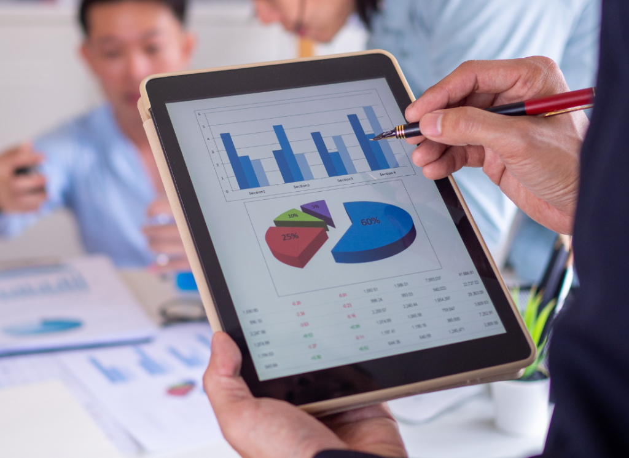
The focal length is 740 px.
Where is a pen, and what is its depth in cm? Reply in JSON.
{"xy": [518, 110], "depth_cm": 48.0}
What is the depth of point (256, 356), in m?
0.428
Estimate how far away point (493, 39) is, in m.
0.709
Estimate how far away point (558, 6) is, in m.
0.718
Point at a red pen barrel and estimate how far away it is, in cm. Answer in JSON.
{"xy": [559, 102], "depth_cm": 47.0}
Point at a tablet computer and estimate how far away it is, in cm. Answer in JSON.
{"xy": [327, 233], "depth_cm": 46.4}
